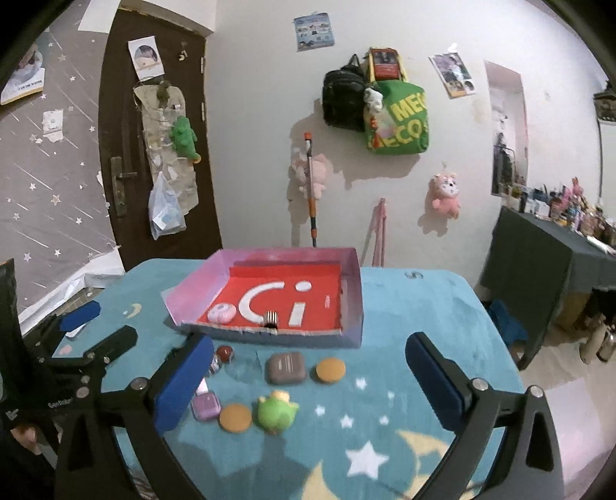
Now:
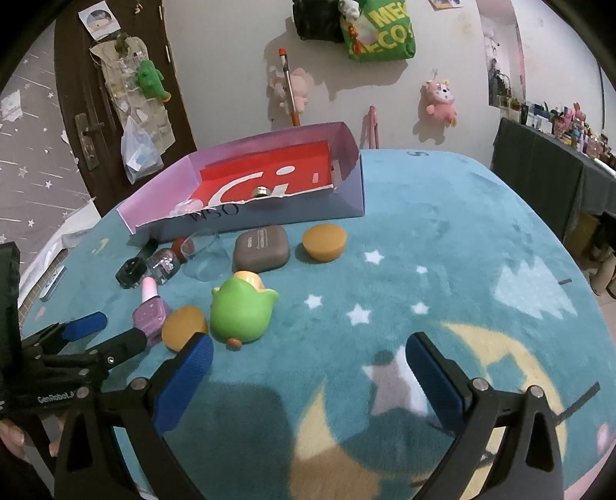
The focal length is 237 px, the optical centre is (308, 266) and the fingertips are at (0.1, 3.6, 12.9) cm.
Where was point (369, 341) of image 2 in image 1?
[350, 437]
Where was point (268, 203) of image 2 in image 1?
[293, 336]
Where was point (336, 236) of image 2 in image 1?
[339, 369]
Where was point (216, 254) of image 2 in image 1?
[249, 360]
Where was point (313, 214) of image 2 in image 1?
[324, 344]
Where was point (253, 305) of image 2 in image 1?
[285, 413]
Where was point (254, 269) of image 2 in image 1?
[283, 385]
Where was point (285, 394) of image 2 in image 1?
[300, 462]
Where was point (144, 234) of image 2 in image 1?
[186, 326]
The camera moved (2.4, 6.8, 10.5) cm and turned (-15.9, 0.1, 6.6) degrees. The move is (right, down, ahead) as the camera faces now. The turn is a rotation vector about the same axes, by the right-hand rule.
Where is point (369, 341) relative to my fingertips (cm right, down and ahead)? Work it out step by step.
Same point in image 1: (350, 437)
Lens distortion: too large to triangulate
Depth by eye ≈ 13.6 cm
Right of the camera ≈ 3.7 cm
Down from the camera ≈ 4.6 cm
Offset = (right, down, depth) - fingertips = (3.7, 4.6, 13.6) - (0.1, 3.6, 12.9) = (3.6, 1.0, 0.7) cm
Is that point where the fingertips would close? maybe
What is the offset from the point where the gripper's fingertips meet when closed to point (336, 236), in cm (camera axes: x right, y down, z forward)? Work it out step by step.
Same point in image 1: (339, 369)
Lens distortion: too large to triangulate
Depth by eye ≈ 19.3 cm
Right of the camera = (x - centre x) × depth / focal length = (336 - 308) × 19.3 / 237 = 2.3 cm
Down from the camera = (y - centre y) × depth / focal length = (236 - 266) × 19.3 / 237 = -2.4 cm
Offset = (right, down, depth) - fingertips = (2.3, -2.4, 19.3) - (0.1, 3.6, 12.9) = (2.2, -6.0, 6.4) cm
Is that point where the fingertips would close? no
